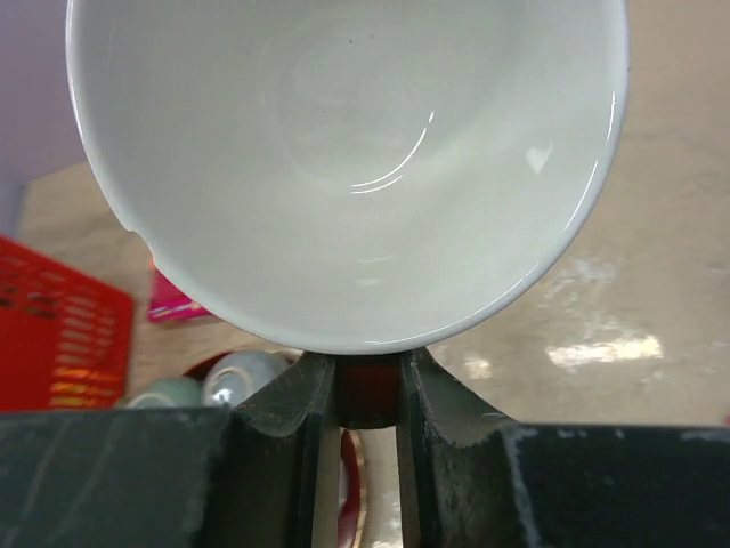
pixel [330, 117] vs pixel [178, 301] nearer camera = pixel [330, 117]
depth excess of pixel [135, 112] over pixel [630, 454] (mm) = 69
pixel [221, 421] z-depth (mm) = 39
